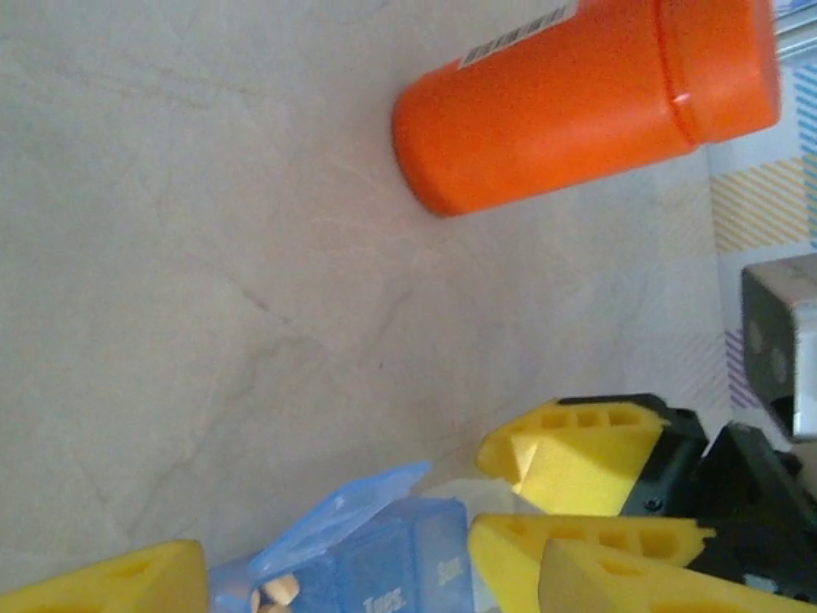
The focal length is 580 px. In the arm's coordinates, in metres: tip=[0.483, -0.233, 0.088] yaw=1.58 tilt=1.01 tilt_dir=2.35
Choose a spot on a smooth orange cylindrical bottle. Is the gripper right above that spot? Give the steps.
Smooth orange cylindrical bottle: at (616, 88)
Going straight down, the gripper lands at: (172, 537)
Offset right in the image ≈ 0.075 m
Offset up in the image ≈ 0.115 m
Image right, in the arm's axes = (cos(yaw), sin(yaw)) = (cos(1.58), sin(1.58)) = (-0.009, 1.000)
Image up, in the arm's axes = (-sin(yaw), cos(yaw)) = (-1.000, -0.009)
Move = offset right × image right + offset up × image up = 0.075 × (-0.009, 1.000) + 0.115 × (-1.000, -0.009) = (-0.116, 0.074) m
New position = tip + move = (0.483, -0.233) + (-0.116, 0.074) = (0.367, -0.159) m
Length of the move = √((-0.116)² + 0.074²) = 0.138 m
Lined up (within 0.02 m)? 0.138 ≥ 0.02, so no
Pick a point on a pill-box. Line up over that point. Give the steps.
Pill-box: at (374, 556)
Going straight down, the gripper lands at: (172, 537)
Offset right in the image ≈ 0.045 m
Offset up in the image ≈ -0.007 m
Image right, in the arm's axes = (cos(yaw), sin(yaw)) = (cos(1.58), sin(1.58)) = (-0.009, 1.000)
Image up, in the arm's axes = (-sin(yaw), cos(yaw)) = (-1.000, -0.009)
Move = offset right × image right + offset up × image up = 0.045 × (-0.009, 1.000) + (-0.007) × (-1.000, -0.009) = (0.007, 0.045) m
New position = tip + move = (0.483, -0.233) + (0.007, 0.045) = (0.490, -0.188) m
Length of the move = √(0.007² + 0.045²) = 0.046 m
Lined up before the move (within 0.02 m)? 0.046 ≥ 0.02, so no
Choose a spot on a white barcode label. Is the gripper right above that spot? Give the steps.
White barcode label: at (547, 21)
Going straight down, the gripper lands at: (172, 537)
Offset right in the image ≈ 0.073 m
Offset up in the image ≈ 0.144 m
Image right, in the arm's axes = (cos(yaw), sin(yaw)) = (cos(1.58), sin(1.58)) = (-0.009, 1.000)
Image up, in the arm's axes = (-sin(yaw), cos(yaw)) = (-1.000, -0.009)
Move = offset right × image right + offset up × image up = 0.073 × (-0.009, 1.000) + 0.144 × (-1.000, -0.009) = (-0.145, 0.072) m
New position = tip + move = (0.483, -0.233) + (-0.145, 0.072) = (0.338, -0.161) m
Length of the move = √((-0.145)² + 0.072²) = 0.162 m
Lined up (within 0.02 m)? 0.162 ≥ 0.02, so no
